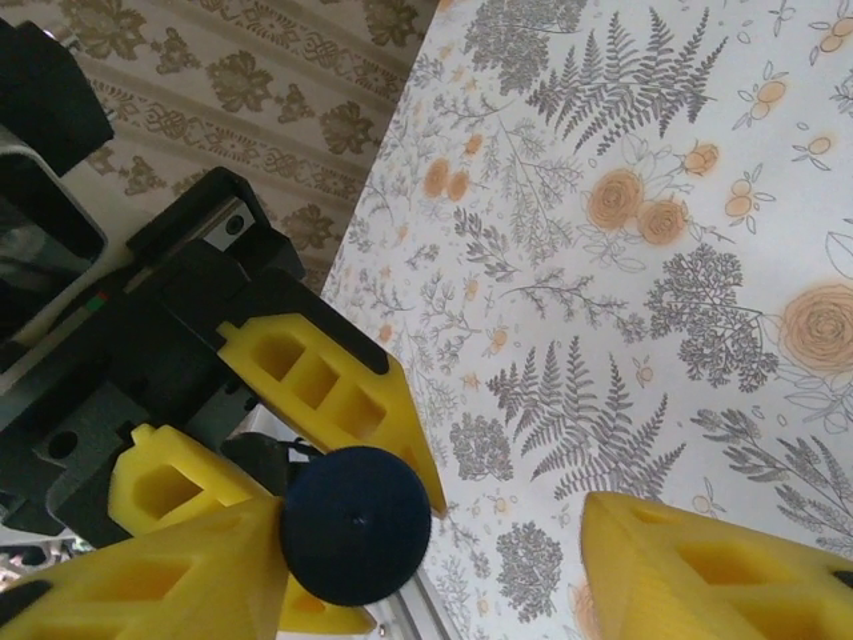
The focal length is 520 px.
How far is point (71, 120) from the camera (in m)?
0.090
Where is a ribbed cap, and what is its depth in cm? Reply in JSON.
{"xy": [355, 524], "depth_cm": 8.4}
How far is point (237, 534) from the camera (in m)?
0.075
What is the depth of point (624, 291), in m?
0.320
